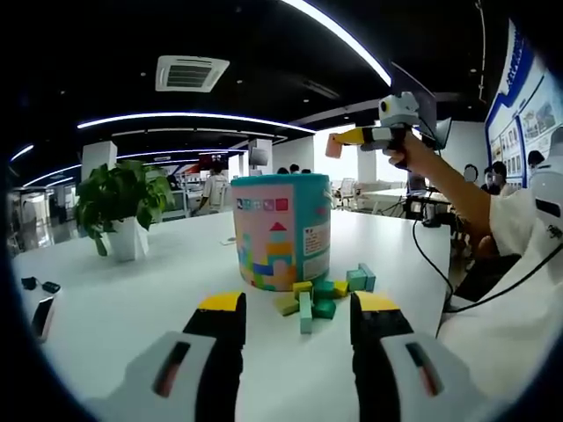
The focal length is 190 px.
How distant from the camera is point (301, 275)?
313 millimetres

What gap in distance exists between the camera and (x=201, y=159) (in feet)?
10.773

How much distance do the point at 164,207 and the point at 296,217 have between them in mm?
461

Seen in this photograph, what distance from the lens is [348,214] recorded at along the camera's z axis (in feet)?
3.241

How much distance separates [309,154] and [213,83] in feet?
14.073

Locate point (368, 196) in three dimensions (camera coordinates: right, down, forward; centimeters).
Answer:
(104.1, -24.7, 243.2)

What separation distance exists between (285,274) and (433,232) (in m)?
0.632

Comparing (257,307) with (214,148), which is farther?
(214,148)

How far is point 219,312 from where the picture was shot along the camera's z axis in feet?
0.256

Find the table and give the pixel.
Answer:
(132,308)

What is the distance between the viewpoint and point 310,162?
6.002 m

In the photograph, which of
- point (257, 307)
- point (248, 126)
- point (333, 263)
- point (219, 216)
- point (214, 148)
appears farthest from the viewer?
point (214, 148)

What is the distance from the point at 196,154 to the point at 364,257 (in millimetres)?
7074

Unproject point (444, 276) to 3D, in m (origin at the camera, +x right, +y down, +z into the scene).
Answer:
(0.326, 0.134, 0.283)

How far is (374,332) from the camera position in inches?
2.42

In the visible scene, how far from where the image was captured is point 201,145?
598.8 centimetres

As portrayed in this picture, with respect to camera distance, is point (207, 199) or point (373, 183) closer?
point (207, 199)

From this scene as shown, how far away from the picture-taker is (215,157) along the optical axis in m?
3.365
